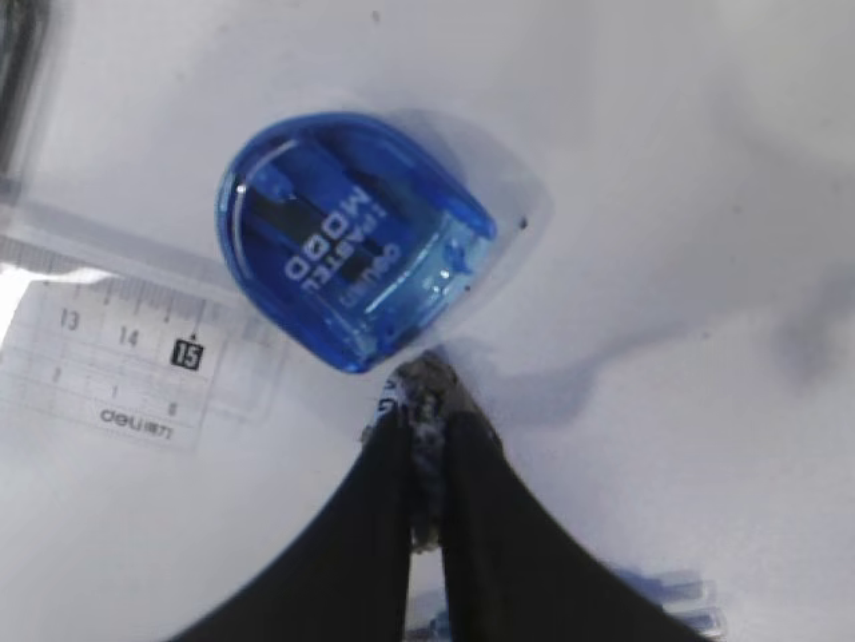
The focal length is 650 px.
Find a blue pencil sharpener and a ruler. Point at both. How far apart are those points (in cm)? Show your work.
Blue pencil sharpener: pixel (352, 237), depth ≈ 10.0 cm
Ruler: pixel (114, 353), depth ≈ 11.5 cm
Gap in the image plane ≈ 4.7 cm
Depth gap = 11.5 − 10.0 = 1.5 cm
Total distance = √(gap in the image plane² + depth gap²) = √(4.7² + 1.5²) = 4.9 cm
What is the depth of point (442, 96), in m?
0.112
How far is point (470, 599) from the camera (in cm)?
8.2
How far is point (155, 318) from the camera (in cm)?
11.4
